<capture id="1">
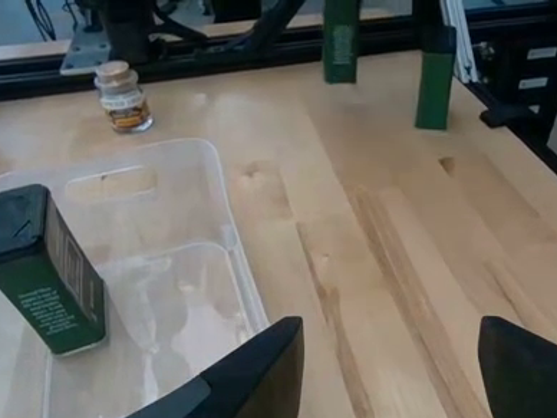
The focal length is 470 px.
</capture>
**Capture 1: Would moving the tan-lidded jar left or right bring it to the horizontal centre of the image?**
right

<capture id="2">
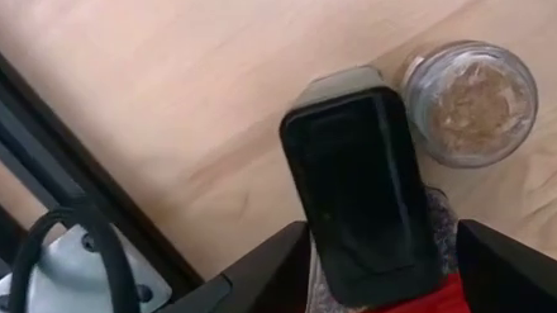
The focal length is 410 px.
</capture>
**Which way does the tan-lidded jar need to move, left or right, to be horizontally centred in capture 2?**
left

